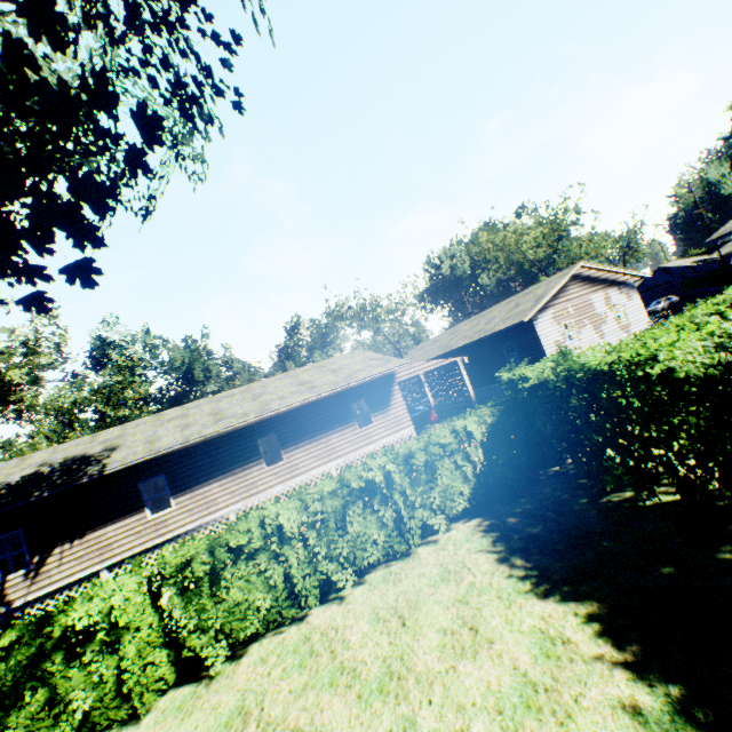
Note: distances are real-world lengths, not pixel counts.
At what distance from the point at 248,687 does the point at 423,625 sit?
119 inches

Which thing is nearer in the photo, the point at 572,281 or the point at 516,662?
the point at 516,662

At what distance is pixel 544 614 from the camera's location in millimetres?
5164

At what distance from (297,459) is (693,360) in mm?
15740

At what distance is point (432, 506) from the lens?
8508 millimetres

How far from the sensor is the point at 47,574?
45.6 ft

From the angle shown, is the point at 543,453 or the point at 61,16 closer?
the point at 61,16

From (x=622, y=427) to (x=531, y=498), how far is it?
121 inches

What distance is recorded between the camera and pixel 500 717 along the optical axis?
3.98 m

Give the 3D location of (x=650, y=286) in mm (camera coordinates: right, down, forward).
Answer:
(41255, -11538, 53125)

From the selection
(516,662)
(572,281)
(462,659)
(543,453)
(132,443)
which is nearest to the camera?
(516,662)

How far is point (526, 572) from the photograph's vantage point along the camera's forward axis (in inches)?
245

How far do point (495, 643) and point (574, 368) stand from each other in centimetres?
512

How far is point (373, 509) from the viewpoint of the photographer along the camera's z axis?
8281 mm

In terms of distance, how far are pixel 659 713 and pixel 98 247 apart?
1081 centimetres

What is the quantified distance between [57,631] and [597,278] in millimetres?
29310

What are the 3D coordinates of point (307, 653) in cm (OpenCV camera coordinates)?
(-101, 491, 625)

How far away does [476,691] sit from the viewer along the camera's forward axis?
4.39 m

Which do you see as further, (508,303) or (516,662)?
(508,303)

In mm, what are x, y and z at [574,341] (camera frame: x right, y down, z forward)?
(17475, -2059, 30641)

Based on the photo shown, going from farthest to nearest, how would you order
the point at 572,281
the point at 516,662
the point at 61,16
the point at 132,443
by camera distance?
1. the point at 572,281
2. the point at 132,443
3. the point at 61,16
4. the point at 516,662

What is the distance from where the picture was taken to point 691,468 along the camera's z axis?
5629 mm

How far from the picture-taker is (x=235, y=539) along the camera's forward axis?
6.98m
